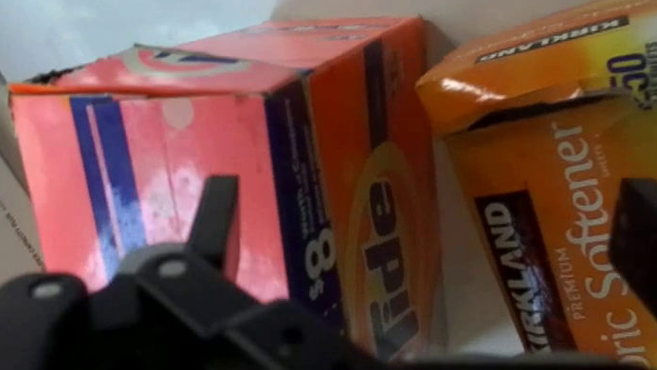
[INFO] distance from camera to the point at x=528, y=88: 0.256 m
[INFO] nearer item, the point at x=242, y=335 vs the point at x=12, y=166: the point at x=242, y=335
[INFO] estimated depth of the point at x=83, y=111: 0.222 m
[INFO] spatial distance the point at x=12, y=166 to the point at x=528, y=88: 0.422 m
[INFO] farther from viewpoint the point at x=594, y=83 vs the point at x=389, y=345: the point at x=389, y=345
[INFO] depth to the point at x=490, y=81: 0.267 m
